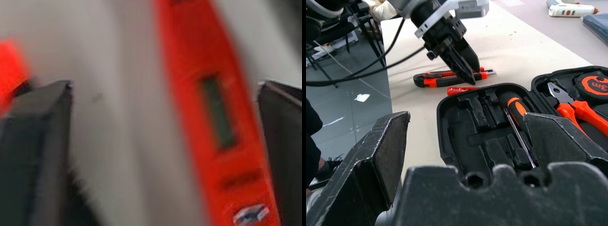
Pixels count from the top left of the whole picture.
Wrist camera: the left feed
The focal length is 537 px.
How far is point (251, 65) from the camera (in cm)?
12.5
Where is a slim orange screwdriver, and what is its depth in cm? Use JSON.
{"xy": [204, 112], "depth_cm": 12.2}
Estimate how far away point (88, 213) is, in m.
0.116
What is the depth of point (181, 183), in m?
0.122
